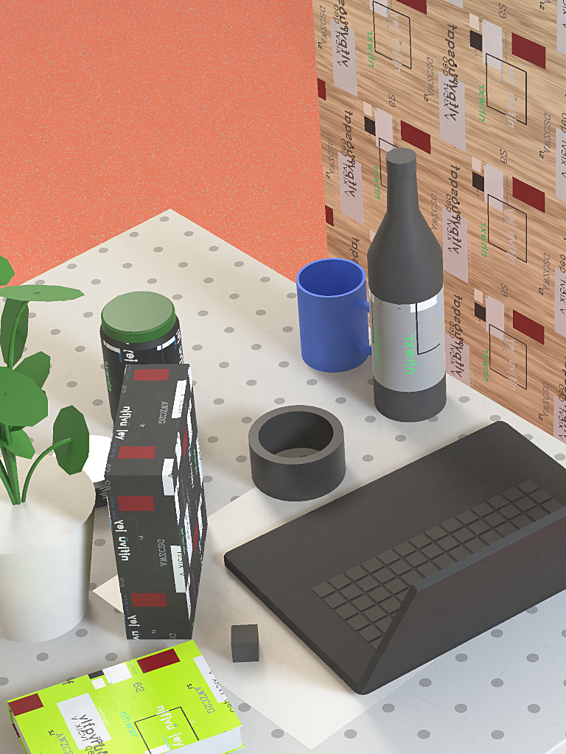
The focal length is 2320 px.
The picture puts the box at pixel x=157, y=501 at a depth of 2.07 meters.
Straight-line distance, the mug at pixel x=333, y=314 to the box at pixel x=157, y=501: 0.45 meters.
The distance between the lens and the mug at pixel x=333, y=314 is 2.45 meters.
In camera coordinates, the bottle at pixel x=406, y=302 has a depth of 2.32 meters.
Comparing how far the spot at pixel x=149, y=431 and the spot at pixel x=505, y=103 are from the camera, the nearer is the spot at pixel x=149, y=431.
